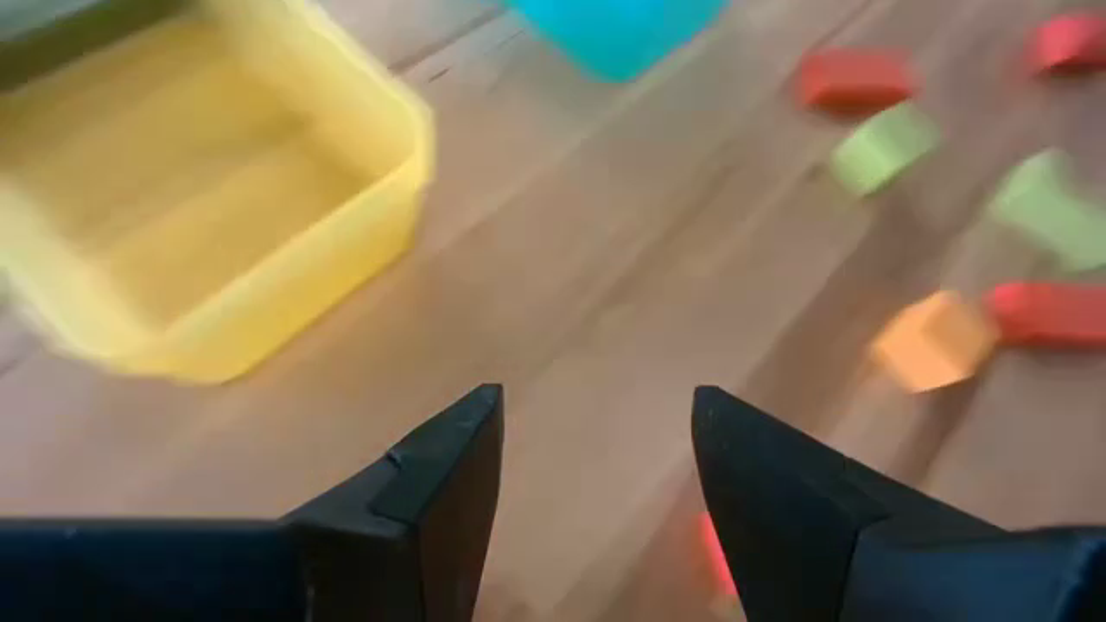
(1) Can you estimate how wide the orange cube @ <935, 344> actually is, in centimeters?
Solution: Approximately 4.3 cm
(2) How long is the red block @ <854, 80> in reality, in centimeters?
Solution: Approximately 6.7 cm
(3) Not the pixel distance, the real one: how far is the teal bin @ <616, 35> from the red block @ <854, 80>, in centimeters?
Solution: Approximately 14.2 cm
(4) Estimate the red block @ <854, 80>'s real width, not how big it looks in the image. [centimeters]
Solution: Approximately 3.5 cm
